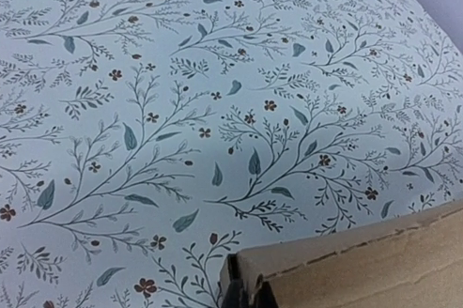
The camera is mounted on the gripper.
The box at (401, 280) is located 98 mm from the end effector's fingertips.
